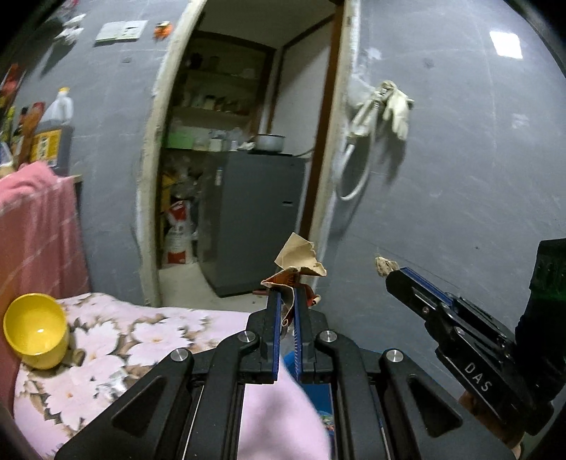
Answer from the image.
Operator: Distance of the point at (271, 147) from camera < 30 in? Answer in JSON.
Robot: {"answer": false}
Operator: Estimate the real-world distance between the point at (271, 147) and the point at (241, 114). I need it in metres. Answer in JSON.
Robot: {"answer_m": 0.840}
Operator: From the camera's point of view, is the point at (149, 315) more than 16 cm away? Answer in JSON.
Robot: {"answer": true}
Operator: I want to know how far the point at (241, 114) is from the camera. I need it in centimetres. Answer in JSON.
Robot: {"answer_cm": 174.4}
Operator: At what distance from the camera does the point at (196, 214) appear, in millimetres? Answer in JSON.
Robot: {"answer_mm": 1582}
